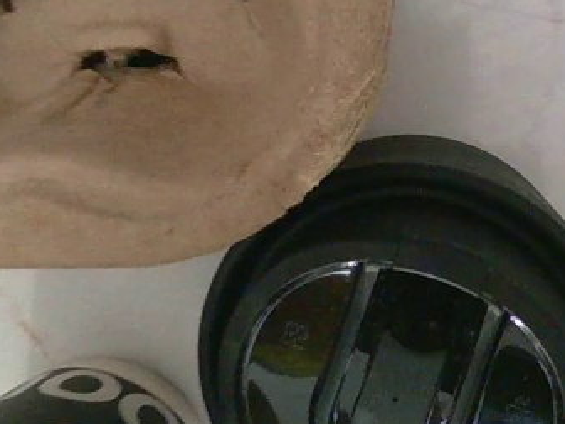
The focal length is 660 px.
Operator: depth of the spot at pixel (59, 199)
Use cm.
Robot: 10.1 cm
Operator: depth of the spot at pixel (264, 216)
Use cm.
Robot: 9.5 cm
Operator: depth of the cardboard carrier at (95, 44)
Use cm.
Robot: 13.2 cm
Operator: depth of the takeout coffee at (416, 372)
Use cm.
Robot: 11.6 cm
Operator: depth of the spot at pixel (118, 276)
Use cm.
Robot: 19.2 cm
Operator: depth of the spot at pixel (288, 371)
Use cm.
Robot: 12.2 cm
